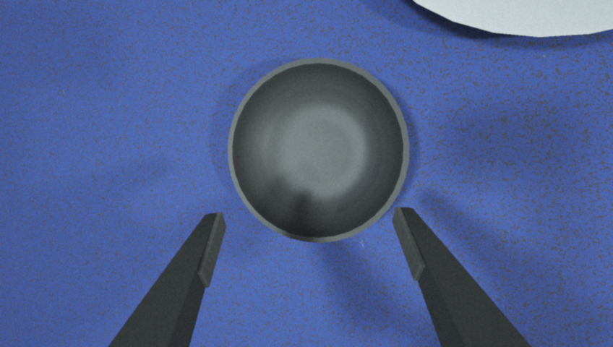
The depth of the point at <365, 24> is 6.3 inches.
The depth of the bowl near <318, 150> is 6.6 inches.
The depth of the point at <367, 261> is 6.7 inches.
